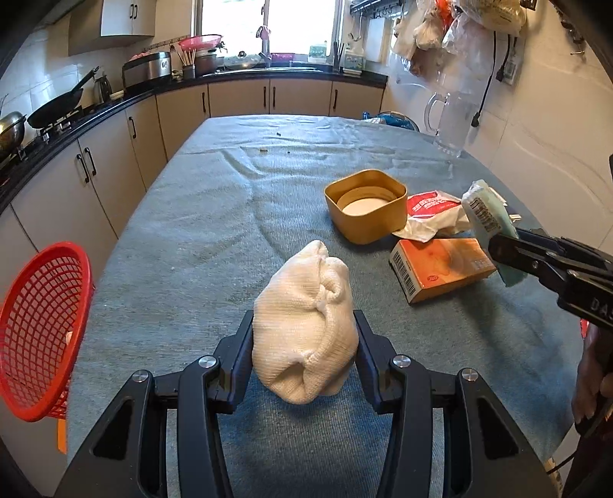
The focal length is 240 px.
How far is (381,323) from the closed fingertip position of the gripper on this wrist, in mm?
58

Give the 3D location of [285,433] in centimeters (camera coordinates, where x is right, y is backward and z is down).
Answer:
(-1.0, -9.8, 9.5)

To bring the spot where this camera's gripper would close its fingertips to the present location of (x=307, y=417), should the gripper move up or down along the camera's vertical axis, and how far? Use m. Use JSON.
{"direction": "down", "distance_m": 0.054}

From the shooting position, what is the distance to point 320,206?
0.24 metres

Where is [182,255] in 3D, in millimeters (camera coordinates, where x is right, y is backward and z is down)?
(-100, -175, 1)

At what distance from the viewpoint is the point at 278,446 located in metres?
0.09

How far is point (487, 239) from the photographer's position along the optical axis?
125mm

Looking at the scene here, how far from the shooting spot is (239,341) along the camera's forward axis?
86mm

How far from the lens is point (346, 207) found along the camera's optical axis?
21.7cm

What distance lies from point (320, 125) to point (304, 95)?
0.99 m

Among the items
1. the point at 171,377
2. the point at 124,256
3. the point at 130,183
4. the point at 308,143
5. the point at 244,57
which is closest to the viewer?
the point at 171,377

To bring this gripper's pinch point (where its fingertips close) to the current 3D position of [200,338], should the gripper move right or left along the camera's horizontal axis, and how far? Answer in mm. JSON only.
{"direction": "left", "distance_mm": 65}

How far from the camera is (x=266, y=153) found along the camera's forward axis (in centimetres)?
31.9

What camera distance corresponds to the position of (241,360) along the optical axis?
3.06 inches

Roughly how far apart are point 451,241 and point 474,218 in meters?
0.06

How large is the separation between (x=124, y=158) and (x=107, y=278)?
110.8 centimetres

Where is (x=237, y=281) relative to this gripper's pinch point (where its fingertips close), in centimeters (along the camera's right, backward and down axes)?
(-4.8, -3.5, -1.5)

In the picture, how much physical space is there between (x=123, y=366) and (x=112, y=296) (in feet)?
0.20

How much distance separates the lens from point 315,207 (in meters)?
0.23

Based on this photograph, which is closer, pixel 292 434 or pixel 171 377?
pixel 171 377

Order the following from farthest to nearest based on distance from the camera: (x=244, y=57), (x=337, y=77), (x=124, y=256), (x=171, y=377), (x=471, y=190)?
(x=244, y=57) > (x=337, y=77) > (x=124, y=256) > (x=471, y=190) > (x=171, y=377)

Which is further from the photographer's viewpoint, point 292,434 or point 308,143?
point 308,143

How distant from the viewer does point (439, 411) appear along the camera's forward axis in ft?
0.35

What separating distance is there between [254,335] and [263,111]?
4.772 feet

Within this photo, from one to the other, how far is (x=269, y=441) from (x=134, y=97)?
143.8 centimetres

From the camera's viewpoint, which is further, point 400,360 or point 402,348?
point 402,348

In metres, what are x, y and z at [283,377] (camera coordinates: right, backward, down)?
(-0.008, -0.079, 0.045)
